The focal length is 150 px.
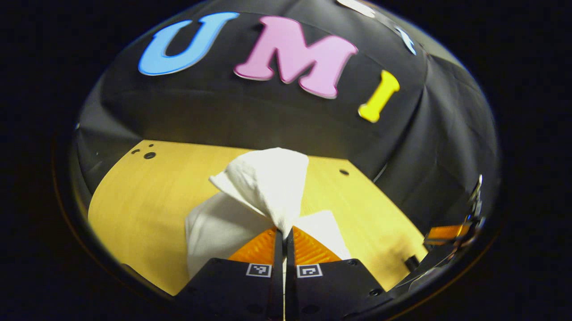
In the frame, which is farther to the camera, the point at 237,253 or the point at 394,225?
the point at 394,225

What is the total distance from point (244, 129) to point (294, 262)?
50.5 cm

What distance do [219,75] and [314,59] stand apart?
0.937ft

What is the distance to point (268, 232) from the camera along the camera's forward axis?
113 mm

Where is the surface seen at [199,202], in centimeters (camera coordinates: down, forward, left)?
(10.9, 28.6, 20.6)

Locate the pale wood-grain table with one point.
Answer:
(147, 200)

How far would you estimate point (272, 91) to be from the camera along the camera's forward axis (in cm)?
40.2

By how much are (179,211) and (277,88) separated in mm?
473

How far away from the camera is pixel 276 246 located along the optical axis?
0.087 meters

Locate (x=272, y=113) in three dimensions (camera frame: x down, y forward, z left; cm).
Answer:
(-19.4, 46.6, 4.4)

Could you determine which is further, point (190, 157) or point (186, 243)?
point (190, 157)

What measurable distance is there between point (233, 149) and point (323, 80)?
1.448 ft

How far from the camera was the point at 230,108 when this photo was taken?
0.415m

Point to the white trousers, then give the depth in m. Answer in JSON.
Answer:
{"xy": [263, 187], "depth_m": 0.130}

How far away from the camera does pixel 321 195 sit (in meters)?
0.440

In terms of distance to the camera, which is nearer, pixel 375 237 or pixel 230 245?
pixel 230 245

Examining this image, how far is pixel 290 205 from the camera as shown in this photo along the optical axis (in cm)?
13.5

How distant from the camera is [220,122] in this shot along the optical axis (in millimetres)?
448

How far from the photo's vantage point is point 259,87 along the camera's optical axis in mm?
379
